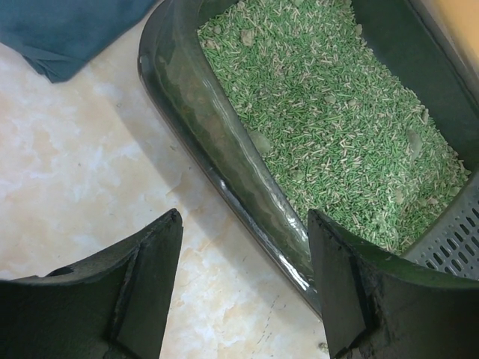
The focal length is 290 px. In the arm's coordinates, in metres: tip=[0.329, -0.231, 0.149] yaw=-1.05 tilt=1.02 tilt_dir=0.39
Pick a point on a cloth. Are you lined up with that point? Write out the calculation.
Cloth: pixel (58, 35)
Spot straight below the gripper: (218, 219)
Gap right in the picture ≈ -0.137 m
Gap up in the picture ≈ 0.148 m
Picture right, in the arm's axes = (cos(yaw), sin(yaw)) = (cos(-1.05), sin(-1.05)) = (0.498, -0.867)
Picture up, in the arm's axes = (-sin(yaw), cos(yaw)) = (0.867, 0.498)
Move = gap right × picture right + gap up × picture up = -0.137 × (0.498, -0.867) + 0.148 × (0.867, 0.498) = (0.060, 0.192) m
New position = tip + move = (0.329, -0.231) + (0.060, 0.192) = (0.389, -0.039) m
Distance to move = √(0.060² + 0.192²) = 0.201 m
Lined up (within 0.02 m)? 0.201 ≥ 0.02, so no
